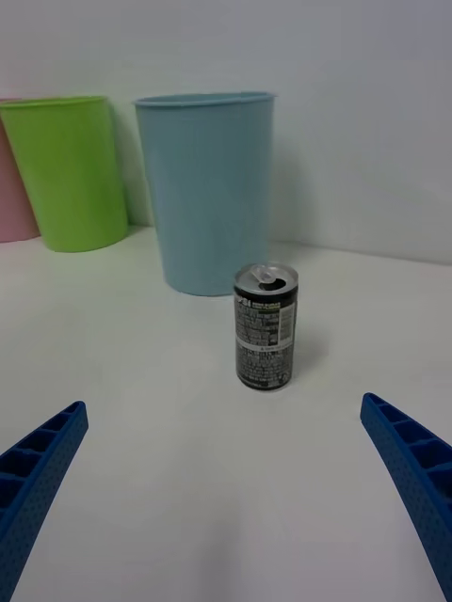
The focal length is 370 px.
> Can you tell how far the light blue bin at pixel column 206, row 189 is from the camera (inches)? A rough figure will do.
16
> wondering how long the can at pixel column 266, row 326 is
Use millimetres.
109
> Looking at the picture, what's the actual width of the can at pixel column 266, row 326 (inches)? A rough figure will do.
2
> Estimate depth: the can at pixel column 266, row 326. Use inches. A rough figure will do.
11
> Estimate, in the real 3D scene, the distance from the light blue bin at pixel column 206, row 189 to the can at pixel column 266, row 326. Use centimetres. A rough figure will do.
19
